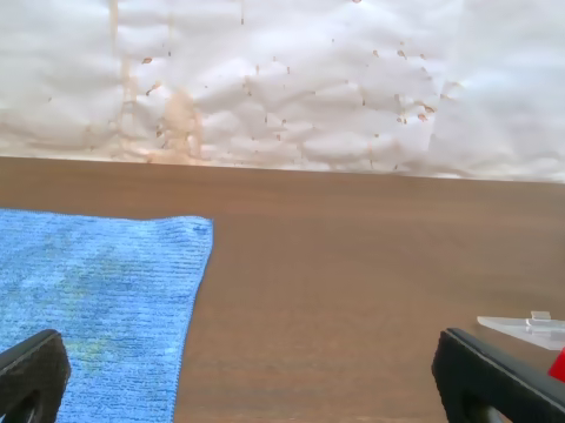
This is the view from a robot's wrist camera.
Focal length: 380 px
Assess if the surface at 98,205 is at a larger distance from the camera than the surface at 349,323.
yep

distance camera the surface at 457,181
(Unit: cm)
64.9 centimeters

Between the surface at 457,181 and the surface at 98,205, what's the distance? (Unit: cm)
55.1 centimeters

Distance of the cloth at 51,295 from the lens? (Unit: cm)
33.0 centimeters

